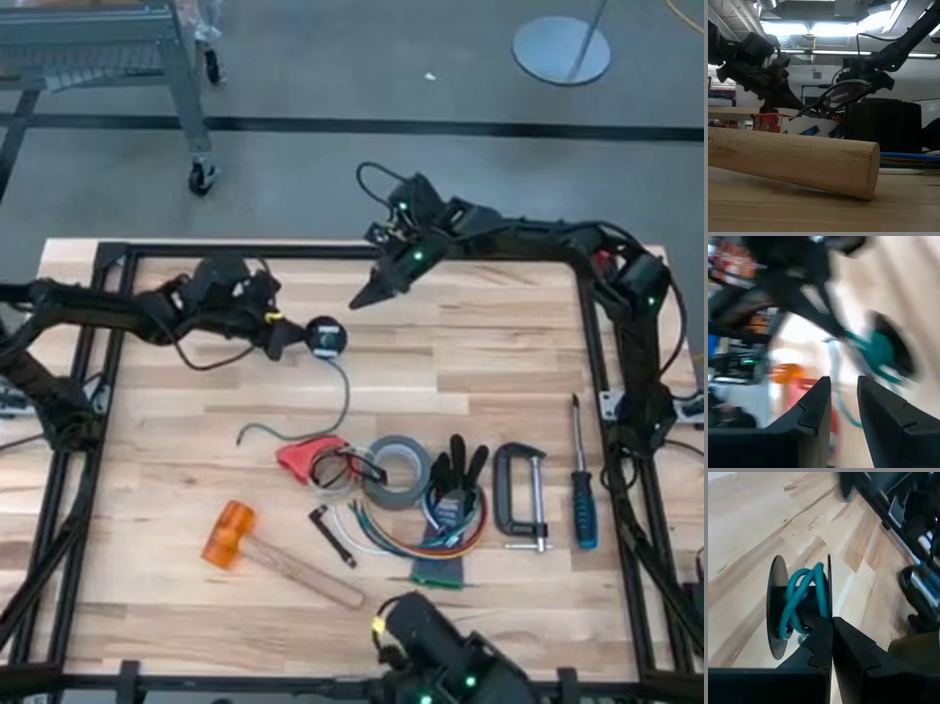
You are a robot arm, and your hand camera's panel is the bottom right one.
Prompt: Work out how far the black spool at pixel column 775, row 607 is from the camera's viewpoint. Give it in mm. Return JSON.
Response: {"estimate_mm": 127}

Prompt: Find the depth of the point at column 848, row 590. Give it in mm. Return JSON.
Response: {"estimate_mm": 312}

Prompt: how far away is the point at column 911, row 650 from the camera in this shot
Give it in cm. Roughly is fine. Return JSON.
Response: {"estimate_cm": 29}

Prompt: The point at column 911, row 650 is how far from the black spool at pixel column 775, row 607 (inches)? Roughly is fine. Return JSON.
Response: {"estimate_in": 9}

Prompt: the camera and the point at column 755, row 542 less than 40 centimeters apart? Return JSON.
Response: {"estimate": true}

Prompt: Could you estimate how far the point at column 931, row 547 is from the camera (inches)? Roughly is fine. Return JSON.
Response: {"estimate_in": 23}

